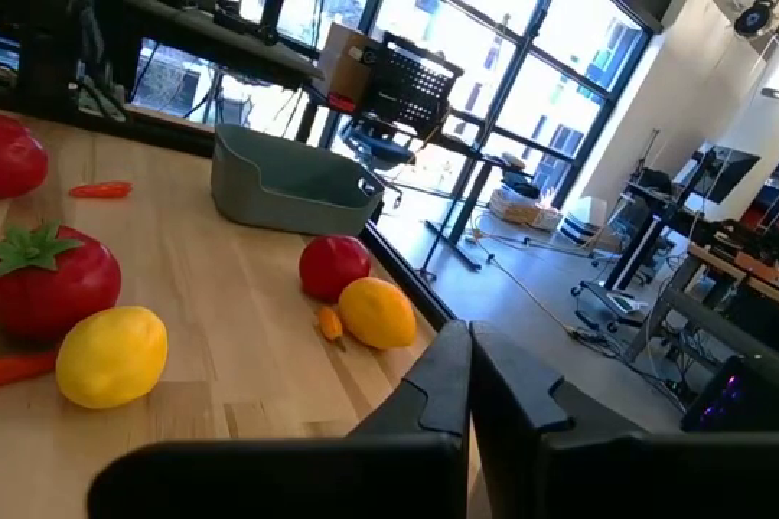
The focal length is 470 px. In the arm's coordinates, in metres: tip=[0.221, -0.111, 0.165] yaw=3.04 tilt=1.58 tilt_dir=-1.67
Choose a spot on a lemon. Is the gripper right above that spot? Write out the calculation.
Lemon: at (113, 348)
Going straight down, the gripper lands: below the picture
Error right in the picture ~ -0.132 m
Error up in the picture ~ 0.116 m
Picture right, in the arm's axes = (cos(yaw), sin(yaw)) = (cos(3.04), sin(3.04)) = (-0.995, 0.101)
Picture up, in the arm's axes = (-sin(yaw), cos(yaw)) = (-0.101, -0.995)
Move = error right * picture right + error up * picture up = -0.132 * (-0.995, 0.101) + 0.116 * (-0.101, -0.995) = (0.120, -0.129) m
Target = tip + move = (0.221, -0.111) + (0.120, -0.129) = (0.341, -0.240) m
Distance to move = sqrt(0.120**2 + (-0.129)**2) = 0.176 m
Lined up (within 0.02 m)? 0.176 >= 0.02, so no
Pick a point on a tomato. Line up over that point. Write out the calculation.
Tomato: at (49, 273)
Going straight down, the gripper lands: below the picture
Error right in the picture ~ -0.186 m
Error up in the picture ~ 0.140 m
Picture right, in the arm's axes = (cos(yaw), sin(yaw)) = (cos(3.04), sin(3.04)) = (-0.995, 0.101)
Picture up, in the arm's axes = (-sin(yaw), cos(yaw)) = (-0.101, -0.995)
Move = error right * picture right + error up * picture up = -0.186 * (-0.995, 0.101) + 0.140 * (-0.101, -0.995) = (0.171, -0.158) m
Target = tip + move = (0.221, -0.111) + (0.171, -0.158) = (0.392, -0.269) m
Distance to move = sqrt(0.171**2 + (-0.158)**2) = 0.233 m
Already lined up (within 0.02 m)? 0.233 >= 0.02, so no
